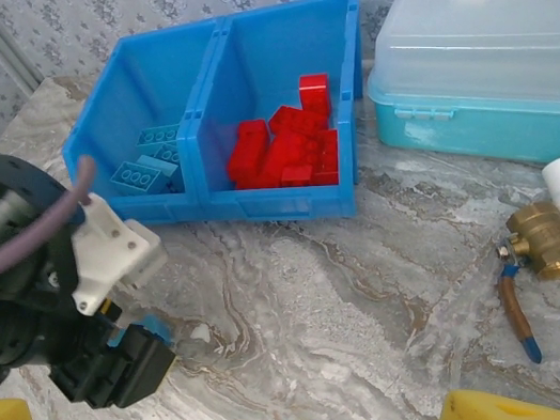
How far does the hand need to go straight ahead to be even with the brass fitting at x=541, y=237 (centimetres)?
roughly 23.2 centimetres
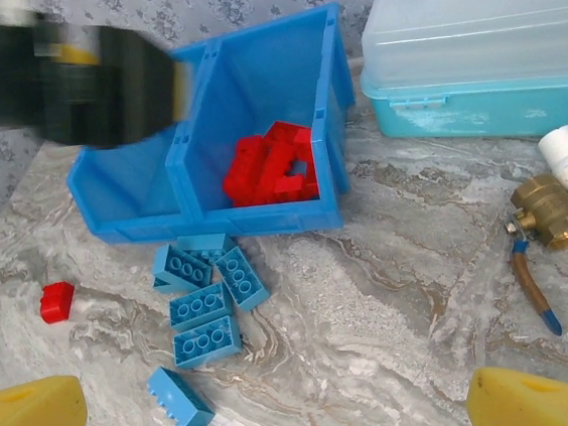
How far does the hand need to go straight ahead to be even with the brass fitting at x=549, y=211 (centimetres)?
roughly 22.2 centimetres
